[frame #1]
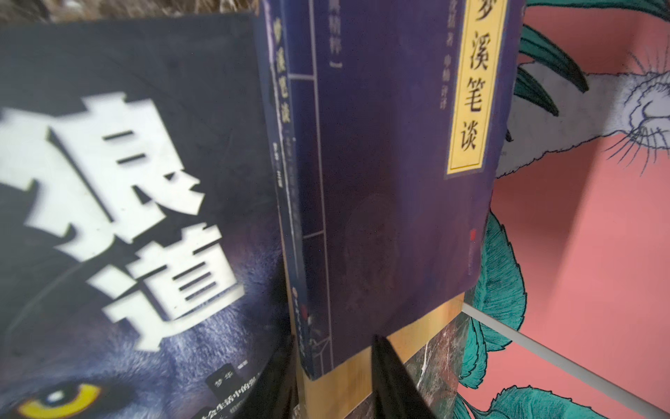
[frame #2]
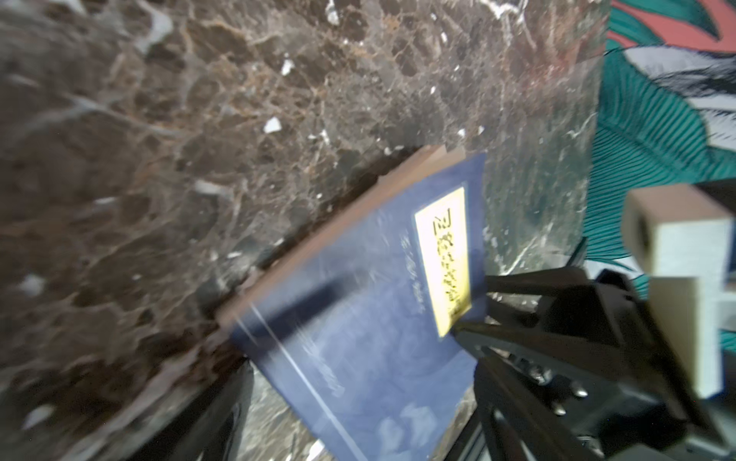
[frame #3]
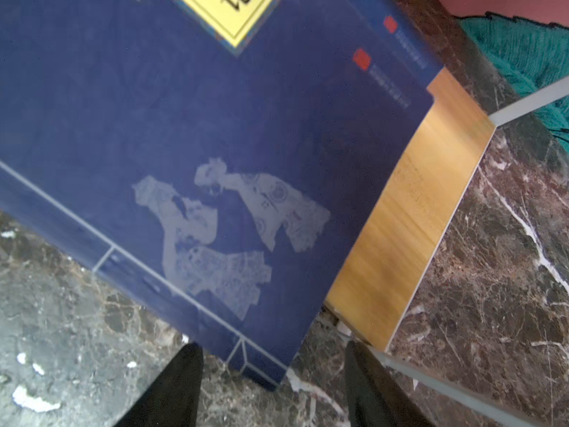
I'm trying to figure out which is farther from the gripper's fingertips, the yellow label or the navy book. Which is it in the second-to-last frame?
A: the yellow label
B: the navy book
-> A
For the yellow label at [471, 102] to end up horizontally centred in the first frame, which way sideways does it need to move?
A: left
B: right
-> A
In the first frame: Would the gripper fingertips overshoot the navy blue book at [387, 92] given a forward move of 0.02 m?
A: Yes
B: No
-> B
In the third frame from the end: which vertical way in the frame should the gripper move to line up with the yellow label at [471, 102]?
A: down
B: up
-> B
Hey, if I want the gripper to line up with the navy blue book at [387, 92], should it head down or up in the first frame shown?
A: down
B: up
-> B
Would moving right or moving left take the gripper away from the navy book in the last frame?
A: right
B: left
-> A
